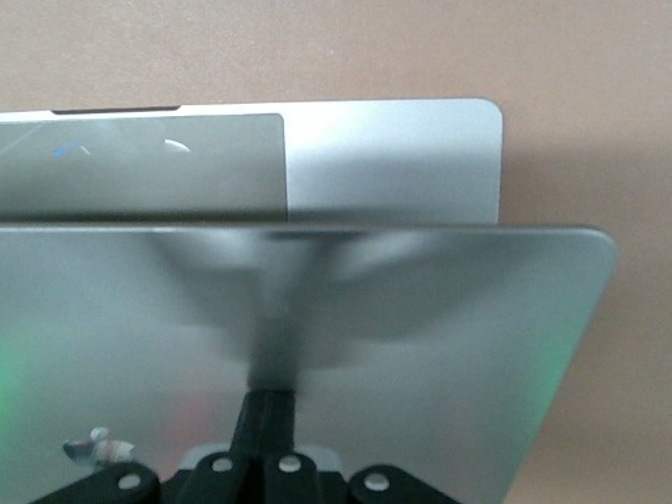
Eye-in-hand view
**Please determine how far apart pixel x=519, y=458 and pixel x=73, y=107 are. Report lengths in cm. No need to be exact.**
about 21 cm

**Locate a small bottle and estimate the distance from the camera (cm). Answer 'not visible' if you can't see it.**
not visible

